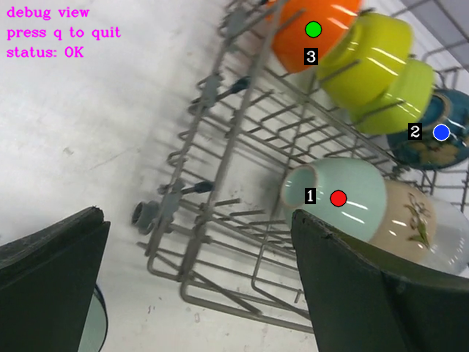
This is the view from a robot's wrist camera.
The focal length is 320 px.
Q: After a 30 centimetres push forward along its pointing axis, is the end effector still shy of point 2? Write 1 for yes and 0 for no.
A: 0
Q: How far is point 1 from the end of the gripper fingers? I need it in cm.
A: 20.6 centimetres.
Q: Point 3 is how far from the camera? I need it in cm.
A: 30.2 centimetres.
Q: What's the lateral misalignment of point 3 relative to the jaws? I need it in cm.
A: 10.4 centimetres right.
